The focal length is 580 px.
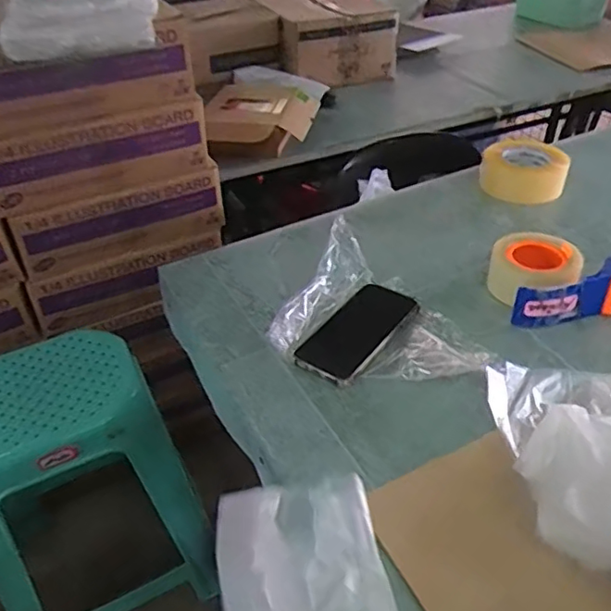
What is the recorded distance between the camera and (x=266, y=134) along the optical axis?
4.699 ft

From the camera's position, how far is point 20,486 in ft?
3.304

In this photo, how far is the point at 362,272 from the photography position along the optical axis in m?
0.786

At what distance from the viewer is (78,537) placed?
5.498ft

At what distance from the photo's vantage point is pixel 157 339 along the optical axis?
147.8 centimetres

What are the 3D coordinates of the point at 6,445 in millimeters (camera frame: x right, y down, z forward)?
(-514, 241, 1003)

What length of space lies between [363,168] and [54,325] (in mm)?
789

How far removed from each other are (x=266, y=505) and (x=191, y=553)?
0.959m

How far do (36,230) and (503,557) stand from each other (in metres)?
1.133

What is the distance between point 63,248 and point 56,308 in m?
0.140

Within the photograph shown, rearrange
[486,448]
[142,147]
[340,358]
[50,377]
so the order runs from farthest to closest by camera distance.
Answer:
[142,147], [50,377], [340,358], [486,448]

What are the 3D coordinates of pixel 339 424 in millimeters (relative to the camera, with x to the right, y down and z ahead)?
(35, 125, 612)

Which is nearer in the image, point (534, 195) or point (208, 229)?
point (534, 195)

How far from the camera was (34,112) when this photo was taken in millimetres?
1283

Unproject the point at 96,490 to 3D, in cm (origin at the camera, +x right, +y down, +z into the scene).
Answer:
(-58.7, 51.9, 164.0)

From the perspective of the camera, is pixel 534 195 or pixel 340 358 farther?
pixel 534 195

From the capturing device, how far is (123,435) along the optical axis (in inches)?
40.74

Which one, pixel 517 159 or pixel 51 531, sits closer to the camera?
pixel 517 159

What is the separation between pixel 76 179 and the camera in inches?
49.15

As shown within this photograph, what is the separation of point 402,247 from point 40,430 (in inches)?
27.52

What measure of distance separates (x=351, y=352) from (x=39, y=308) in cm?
86.8

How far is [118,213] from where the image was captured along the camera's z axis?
4.191ft

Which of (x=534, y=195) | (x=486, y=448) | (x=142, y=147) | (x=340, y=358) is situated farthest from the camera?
(x=142, y=147)
